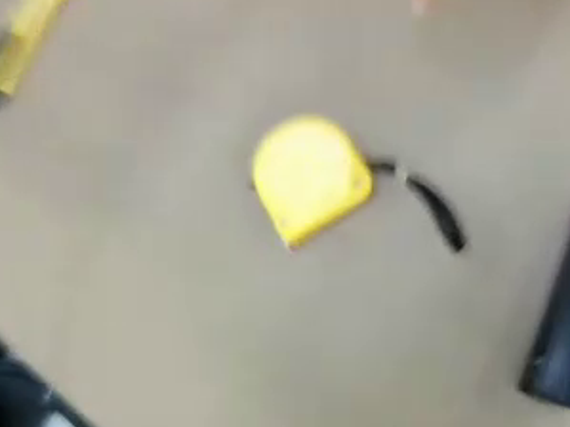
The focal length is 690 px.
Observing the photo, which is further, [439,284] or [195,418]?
[195,418]

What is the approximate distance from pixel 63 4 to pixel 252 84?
0.506 ft

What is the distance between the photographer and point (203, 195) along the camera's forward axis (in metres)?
0.409

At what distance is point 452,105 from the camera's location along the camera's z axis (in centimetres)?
37.6

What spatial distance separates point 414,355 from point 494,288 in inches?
2.27

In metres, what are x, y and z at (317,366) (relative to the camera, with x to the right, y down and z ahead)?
(0.018, 0.087, 0.385)

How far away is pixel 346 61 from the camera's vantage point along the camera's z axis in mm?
394

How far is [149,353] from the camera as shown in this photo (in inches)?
16.17

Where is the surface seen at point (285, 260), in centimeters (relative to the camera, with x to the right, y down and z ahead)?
(0.0, 2.6, 39.4)

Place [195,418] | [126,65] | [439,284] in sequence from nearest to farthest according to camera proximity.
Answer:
[439,284]
[195,418]
[126,65]

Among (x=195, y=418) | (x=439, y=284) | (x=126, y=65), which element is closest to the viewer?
(x=439, y=284)

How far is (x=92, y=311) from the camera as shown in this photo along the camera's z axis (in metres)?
0.422

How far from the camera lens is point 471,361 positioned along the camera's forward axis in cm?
36.3

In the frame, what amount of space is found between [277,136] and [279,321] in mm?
105

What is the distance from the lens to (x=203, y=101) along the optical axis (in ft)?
1.358

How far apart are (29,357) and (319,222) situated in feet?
0.717

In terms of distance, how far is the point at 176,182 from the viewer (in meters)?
0.414

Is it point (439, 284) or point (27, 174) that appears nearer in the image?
point (439, 284)

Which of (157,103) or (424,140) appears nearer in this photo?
(424,140)

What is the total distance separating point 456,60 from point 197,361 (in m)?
0.231

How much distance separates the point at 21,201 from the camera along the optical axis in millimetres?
442

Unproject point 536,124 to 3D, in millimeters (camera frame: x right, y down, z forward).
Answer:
(138, -51, 364)

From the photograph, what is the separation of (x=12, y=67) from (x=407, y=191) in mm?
277
